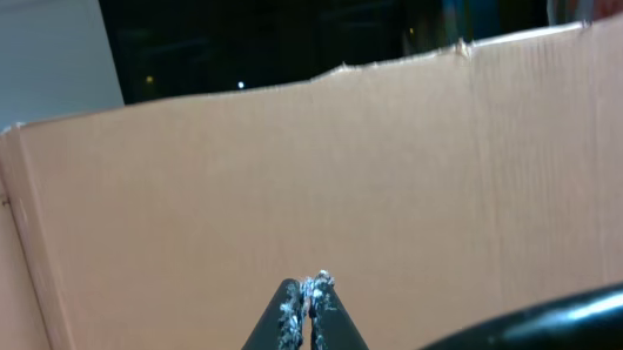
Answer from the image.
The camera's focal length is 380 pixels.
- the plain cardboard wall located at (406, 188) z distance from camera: 0.518 m
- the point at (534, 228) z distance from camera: 0.507 m
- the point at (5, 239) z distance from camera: 0.623 m
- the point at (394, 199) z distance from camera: 0.523 m
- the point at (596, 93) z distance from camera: 0.468 m
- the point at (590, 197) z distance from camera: 0.492 m
